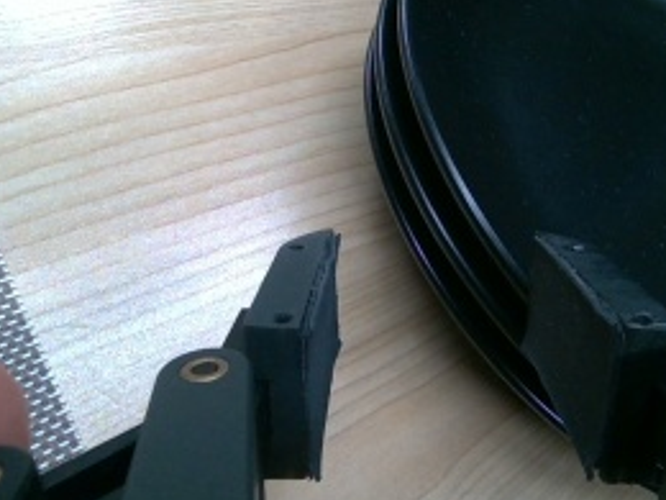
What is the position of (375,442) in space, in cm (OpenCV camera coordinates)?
(1.0, 4.6, 13.4)

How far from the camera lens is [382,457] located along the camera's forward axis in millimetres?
133

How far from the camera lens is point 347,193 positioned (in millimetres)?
167

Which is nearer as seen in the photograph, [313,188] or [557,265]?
[557,265]

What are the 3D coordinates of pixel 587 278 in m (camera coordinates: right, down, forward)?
(0.037, 0.004, 0.077)

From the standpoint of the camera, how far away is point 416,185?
0.108 m

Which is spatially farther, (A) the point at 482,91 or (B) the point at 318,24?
(B) the point at 318,24

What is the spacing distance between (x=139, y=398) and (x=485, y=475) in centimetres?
8.5

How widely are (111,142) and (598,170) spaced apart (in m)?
0.152

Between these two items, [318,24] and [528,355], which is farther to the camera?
[318,24]

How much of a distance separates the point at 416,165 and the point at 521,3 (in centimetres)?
12.4

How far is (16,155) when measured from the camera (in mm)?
140

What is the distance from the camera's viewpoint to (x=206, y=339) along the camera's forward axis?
133 mm

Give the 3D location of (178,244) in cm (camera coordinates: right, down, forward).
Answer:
(-3.8, -0.1, 14.2)

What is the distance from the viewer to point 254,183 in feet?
0.518

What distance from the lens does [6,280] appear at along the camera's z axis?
4.93 inches

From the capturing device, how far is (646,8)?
0.714ft

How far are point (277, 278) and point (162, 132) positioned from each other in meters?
0.089

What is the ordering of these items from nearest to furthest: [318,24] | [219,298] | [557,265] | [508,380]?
1. [557,265]
2. [508,380]
3. [219,298]
4. [318,24]

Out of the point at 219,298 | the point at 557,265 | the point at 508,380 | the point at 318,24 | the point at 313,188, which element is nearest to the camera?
the point at 557,265

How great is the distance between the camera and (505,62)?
18.4 centimetres

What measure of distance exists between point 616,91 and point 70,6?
0.187 meters
